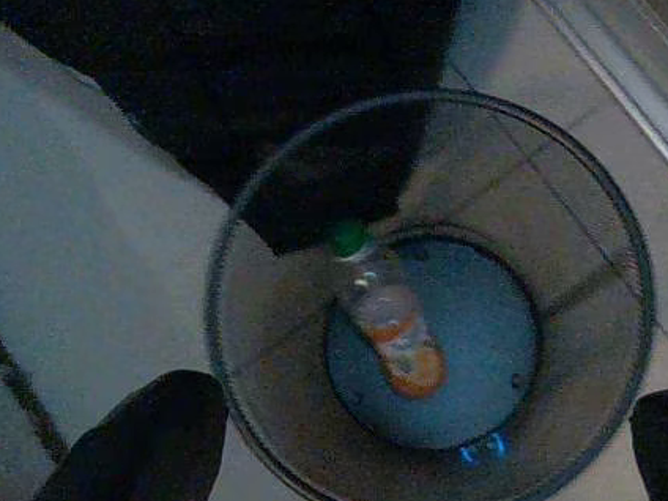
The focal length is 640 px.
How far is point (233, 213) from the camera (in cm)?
37.9
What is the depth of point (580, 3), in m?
0.61
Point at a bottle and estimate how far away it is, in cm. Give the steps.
Position in the image: (378, 300)
Edges: (356, 323), (415, 295)
Span in pixels = √((415 - 356)² + (323 - 295)²) = 65 px
True span ≈ 5.5 cm
Depth = focal length × true span / span in pixels = 640 × 5.5 / 65 = 54.2 cm
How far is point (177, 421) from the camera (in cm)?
8.4
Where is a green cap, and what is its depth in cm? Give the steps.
Position in the image: (350, 237)
Edges: (330, 246), (364, 229)
Span in pixels = √((364 - 330)² + (246 - 229)²) = 38 px
True span ≈ 2.8 cm
Depth = focal length × true span / span in pixels = 640 × 2.8 / 38 = 47.2 cm
